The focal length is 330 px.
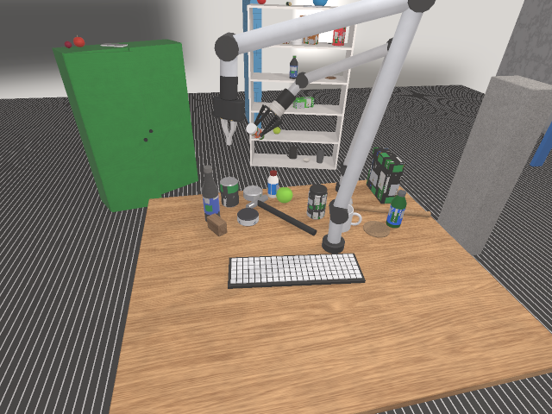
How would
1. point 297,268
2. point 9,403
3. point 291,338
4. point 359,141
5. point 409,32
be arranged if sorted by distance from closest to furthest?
point 409,32
point 291,338
point 359,141
point 297,268
point 9,403

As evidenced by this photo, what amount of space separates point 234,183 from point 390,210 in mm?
626

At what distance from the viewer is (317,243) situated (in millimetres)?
1205

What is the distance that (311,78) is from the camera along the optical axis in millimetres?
1330

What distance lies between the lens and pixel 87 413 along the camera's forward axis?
4.493ft

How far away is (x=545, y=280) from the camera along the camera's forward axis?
6.791 feet

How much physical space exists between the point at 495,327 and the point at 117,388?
1.000 m

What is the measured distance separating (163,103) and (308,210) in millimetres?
1683

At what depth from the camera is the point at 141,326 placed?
2.945 ft

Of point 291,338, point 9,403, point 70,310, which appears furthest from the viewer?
point 70,310

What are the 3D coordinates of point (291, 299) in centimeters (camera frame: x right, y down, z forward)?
(4.5, 27.8, 98.7)

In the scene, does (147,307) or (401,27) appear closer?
(401,27)

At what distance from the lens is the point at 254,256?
1.119 meters

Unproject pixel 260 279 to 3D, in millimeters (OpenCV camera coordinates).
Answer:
(-47, 229, 1031)

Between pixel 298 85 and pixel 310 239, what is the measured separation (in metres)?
0.635

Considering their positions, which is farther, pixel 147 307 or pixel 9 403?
pixel 9 403

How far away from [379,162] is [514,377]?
0.879m

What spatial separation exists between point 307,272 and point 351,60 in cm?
80.0

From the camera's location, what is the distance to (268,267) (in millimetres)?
1072

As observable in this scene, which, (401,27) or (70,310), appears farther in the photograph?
(70,310)

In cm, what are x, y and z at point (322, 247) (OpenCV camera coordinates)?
(16.6, 14.4, 118.3)

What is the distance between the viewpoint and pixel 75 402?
1.404 m

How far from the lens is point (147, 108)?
2389mm
